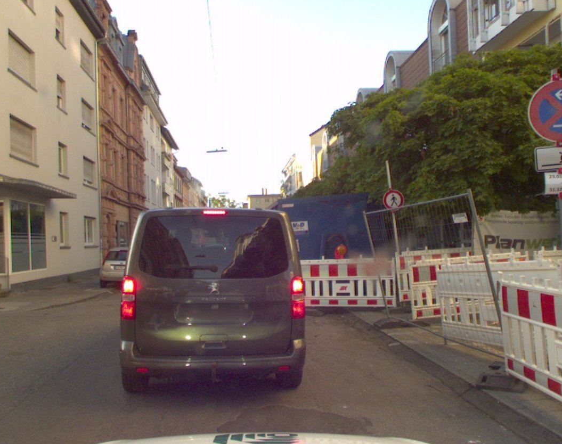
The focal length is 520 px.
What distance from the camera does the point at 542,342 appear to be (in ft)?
15.0

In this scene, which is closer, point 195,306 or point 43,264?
point 195,306

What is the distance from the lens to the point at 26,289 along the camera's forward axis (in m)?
16.6

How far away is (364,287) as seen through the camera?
12.6 m

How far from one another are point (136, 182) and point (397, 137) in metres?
26.3

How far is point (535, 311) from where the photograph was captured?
4.60 meters

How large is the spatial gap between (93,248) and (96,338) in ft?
59.1

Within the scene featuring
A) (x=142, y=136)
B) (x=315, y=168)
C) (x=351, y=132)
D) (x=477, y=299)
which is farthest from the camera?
(x=315, y=168)

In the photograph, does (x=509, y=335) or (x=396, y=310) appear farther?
(x=396, y=310)

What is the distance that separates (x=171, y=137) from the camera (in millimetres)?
53130

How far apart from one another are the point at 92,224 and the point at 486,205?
67.4 ft

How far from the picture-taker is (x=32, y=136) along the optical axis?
1798 cm

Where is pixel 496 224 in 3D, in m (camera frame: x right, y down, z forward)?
(4.25, 0.06, 10.64)

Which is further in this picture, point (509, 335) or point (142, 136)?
point (142, 136)

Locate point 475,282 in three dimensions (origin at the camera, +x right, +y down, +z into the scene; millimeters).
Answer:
(2397, 754, 6628)

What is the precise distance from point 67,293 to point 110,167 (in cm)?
1362

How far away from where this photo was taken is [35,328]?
30.3ft

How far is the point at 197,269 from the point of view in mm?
4857

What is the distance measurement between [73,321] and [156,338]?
6146 mm

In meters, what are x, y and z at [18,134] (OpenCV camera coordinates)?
(-8.94, -2.89, 16.94)

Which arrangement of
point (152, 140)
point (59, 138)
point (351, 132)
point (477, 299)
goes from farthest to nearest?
point (152, 140)
point (59, 138)
point (351, 132)
point (477, 299)

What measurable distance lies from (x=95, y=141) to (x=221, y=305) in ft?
76.7

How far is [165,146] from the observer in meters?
54.4
